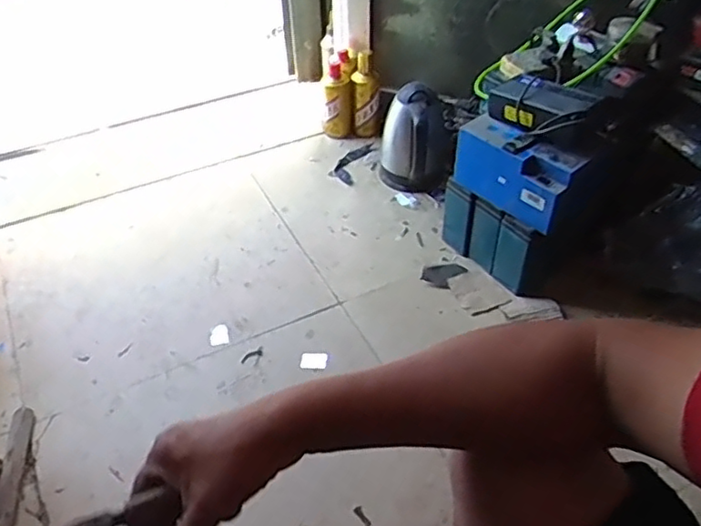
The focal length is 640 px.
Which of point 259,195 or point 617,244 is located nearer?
point 617,244

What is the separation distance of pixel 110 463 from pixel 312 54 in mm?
1228

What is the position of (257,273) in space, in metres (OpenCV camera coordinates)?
(-0.194, 0.022, 1.332)

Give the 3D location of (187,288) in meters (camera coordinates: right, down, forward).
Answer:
(-0.332, 0.051, 1.312)

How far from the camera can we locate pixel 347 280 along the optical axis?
1308mm

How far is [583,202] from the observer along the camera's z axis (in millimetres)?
1126

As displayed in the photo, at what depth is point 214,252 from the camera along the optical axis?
4.542 feet

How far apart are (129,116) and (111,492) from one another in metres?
1.471

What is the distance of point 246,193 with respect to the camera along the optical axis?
150.3 cm

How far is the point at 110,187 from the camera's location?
62.34 inches

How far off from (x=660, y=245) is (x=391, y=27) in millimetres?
812

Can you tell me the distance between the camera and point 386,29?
156.8 cm

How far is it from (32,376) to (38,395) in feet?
0.164

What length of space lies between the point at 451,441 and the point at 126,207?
1.222 m

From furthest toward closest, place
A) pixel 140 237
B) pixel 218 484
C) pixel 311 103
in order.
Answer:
pixel 311 103, pixel 140 237, pixel 218 484

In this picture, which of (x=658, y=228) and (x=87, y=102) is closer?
(x=658, y=228)

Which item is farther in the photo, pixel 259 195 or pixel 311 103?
pixel 311 103

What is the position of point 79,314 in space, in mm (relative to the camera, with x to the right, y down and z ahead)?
(-525, 100, 1244)

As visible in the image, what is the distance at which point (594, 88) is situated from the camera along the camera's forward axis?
1.114 m

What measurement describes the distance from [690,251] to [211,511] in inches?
40.30

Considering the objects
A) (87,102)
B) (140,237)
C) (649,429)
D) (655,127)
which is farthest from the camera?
(87,102)

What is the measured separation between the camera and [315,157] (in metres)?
1.611

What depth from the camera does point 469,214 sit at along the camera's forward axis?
4.162 feet
